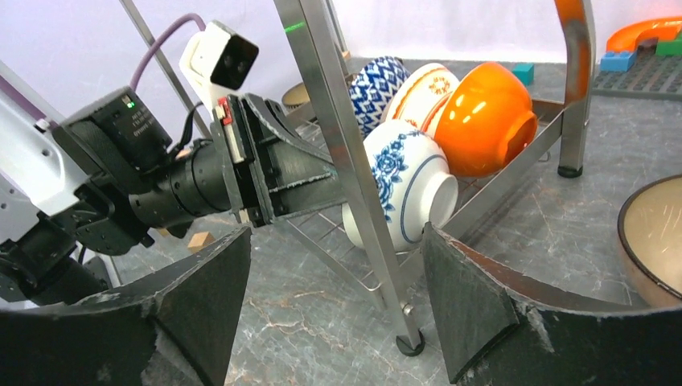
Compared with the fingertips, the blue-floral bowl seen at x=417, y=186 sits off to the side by 5.9 centimetres to the right.
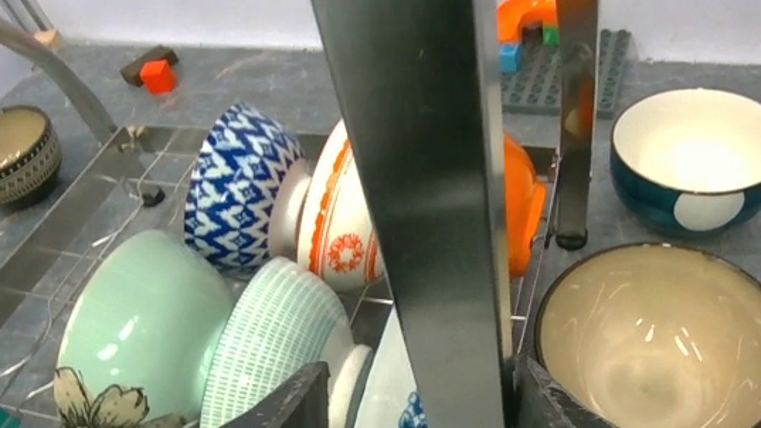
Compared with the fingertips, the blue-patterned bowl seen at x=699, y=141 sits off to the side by 19.9 centimetres to the right.
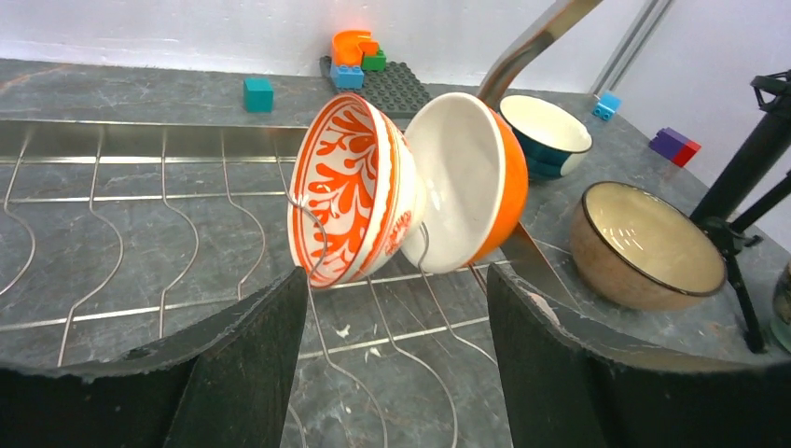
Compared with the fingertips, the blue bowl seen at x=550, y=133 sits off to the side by 17.8 centimetres to the right.
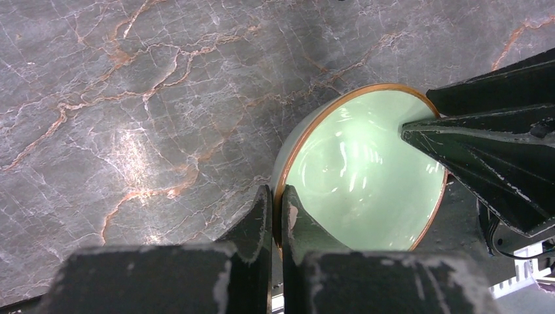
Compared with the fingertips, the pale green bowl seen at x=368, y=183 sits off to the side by 6.0 centimetres to the right.
